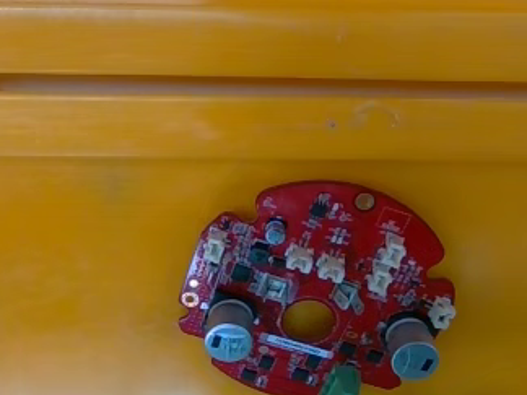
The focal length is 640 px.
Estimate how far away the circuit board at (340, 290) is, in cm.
22.5
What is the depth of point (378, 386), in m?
0.239
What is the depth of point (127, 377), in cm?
24.1
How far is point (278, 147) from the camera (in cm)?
14.7
